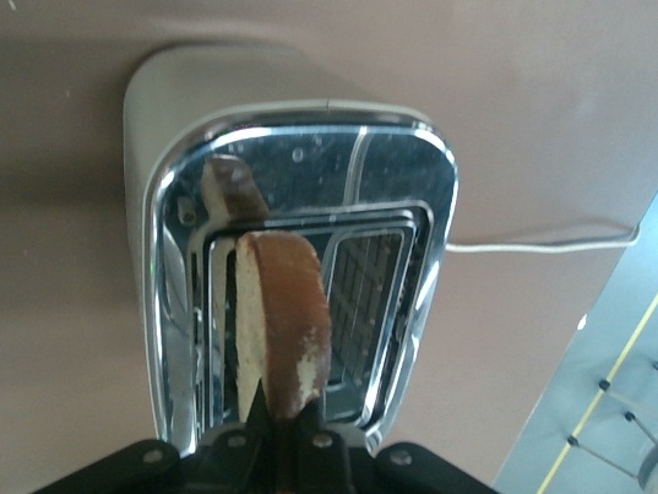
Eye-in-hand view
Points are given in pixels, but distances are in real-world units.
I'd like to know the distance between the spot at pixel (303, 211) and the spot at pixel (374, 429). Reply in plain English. It's about 18.1 cm.
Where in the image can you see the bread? (286, 330)
